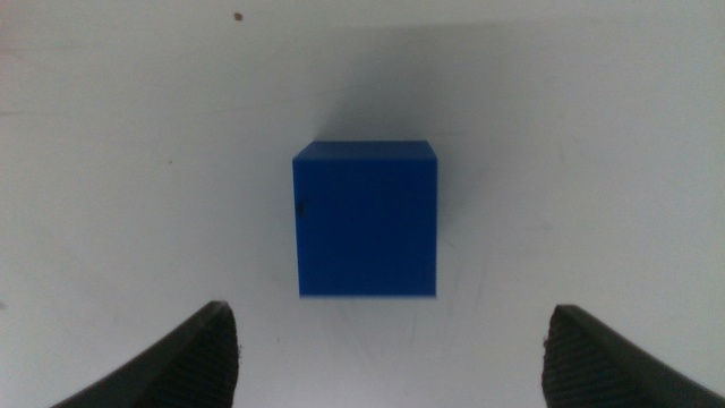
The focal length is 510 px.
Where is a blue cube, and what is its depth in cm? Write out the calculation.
Pixel: (366, 181)
Endpoints: (296, 218), (435, 218)
Size in the image = 435 - 296 = 139 px
Actual size ~ 4.8 cm
Distance from the camera = focal length * actual size / size in the image = 510 * 4.8 / 139 = 17.6 cm
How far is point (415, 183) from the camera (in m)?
0.172
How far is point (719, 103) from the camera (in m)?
0.205
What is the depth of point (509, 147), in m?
0.213
